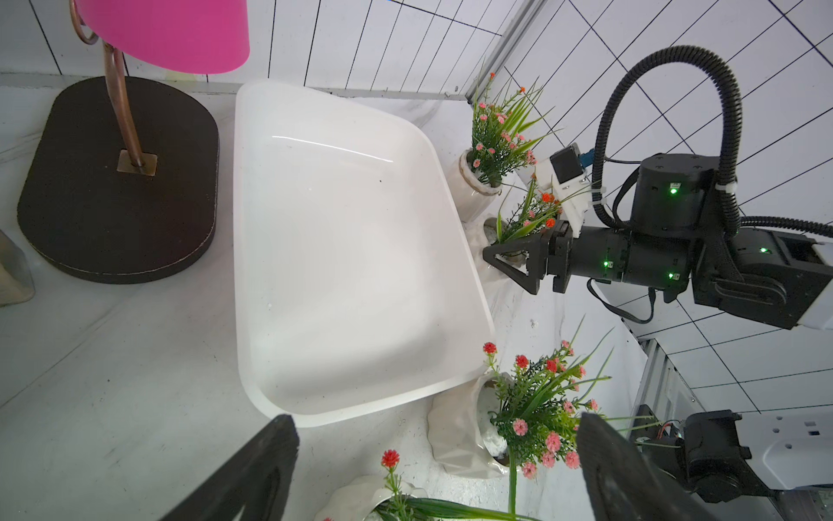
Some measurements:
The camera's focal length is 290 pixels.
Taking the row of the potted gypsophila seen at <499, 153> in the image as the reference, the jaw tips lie below it.
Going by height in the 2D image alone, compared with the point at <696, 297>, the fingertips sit lower.
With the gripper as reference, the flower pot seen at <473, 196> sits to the right.
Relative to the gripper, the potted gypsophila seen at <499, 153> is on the right.
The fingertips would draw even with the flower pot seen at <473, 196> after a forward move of 39 centimeters.
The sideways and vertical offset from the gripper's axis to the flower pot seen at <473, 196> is 7 centimeters right and 4 centimeters down.
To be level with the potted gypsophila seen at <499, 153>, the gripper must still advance 41 centimeters.
